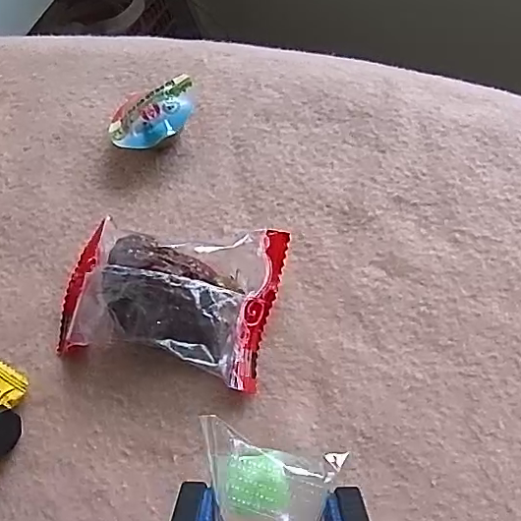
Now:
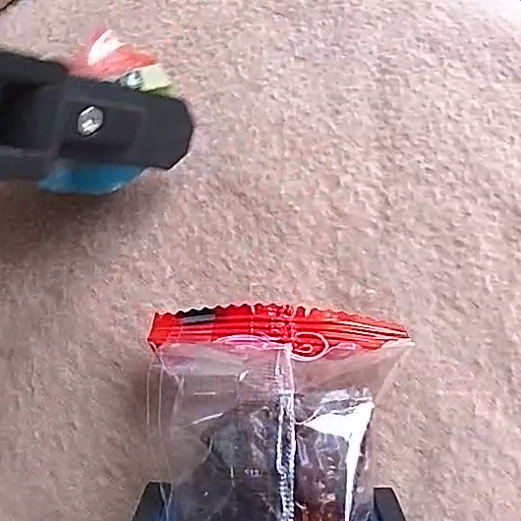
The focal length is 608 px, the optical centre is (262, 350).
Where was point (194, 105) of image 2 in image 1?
[121, 208]
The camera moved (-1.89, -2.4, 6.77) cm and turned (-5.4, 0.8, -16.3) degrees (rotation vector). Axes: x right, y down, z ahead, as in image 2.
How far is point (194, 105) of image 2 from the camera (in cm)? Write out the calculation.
Match in image 1: (121, 208)
Lens distortion: too large to triangulate
Depth by eye ≈ 14.9 cm
